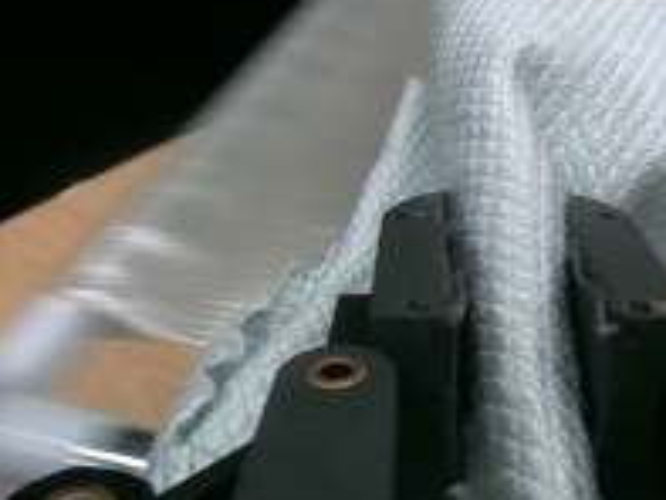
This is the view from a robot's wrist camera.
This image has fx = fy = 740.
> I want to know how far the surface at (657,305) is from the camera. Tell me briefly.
I'd estimate 73mm.
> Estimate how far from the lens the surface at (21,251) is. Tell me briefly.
It's roughly 452mm from the lens.
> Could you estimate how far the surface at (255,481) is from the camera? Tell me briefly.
The surface at (255,481) sits about 58mm away.
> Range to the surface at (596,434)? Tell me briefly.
Estimated at 74mm.
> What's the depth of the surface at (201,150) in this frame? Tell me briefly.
Looks like 508mm.
